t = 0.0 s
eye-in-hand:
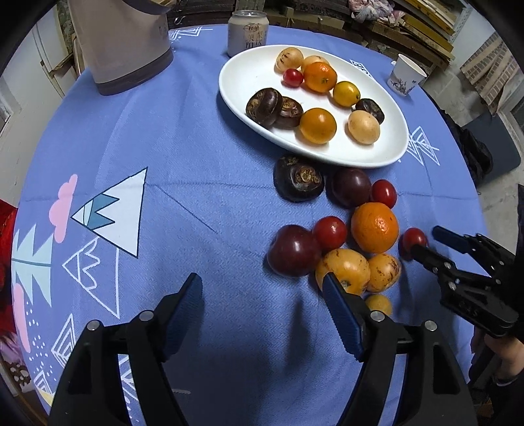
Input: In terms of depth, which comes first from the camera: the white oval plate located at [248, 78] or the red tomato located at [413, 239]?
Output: red tomato
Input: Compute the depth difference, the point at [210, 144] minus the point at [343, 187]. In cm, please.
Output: 2.7
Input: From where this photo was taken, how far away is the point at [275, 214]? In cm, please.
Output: 18.0
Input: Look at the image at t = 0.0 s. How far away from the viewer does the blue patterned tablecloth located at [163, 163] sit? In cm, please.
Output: 18.4
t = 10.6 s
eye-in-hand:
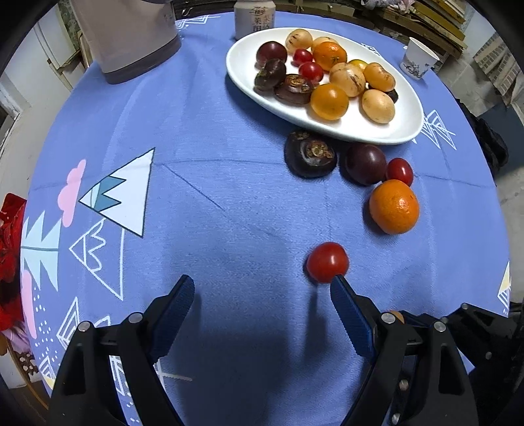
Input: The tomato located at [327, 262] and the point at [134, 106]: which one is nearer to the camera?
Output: tomato located at [327, 262]
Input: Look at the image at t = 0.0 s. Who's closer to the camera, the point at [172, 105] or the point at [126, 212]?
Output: point at [126, 212]
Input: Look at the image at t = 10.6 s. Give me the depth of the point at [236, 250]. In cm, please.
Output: 15.6
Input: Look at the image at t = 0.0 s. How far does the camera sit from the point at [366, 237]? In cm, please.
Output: 15.5
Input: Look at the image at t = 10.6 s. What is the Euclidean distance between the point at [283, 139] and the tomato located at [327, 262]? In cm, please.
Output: 12.0
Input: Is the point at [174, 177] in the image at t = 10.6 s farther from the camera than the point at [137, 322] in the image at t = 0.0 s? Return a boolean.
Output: True
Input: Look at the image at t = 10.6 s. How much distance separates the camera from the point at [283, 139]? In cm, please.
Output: 18.1
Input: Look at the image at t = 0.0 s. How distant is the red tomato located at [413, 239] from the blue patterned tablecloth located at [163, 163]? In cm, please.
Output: 27.3
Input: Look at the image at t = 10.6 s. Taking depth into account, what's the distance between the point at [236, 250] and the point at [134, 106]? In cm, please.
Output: 23.4
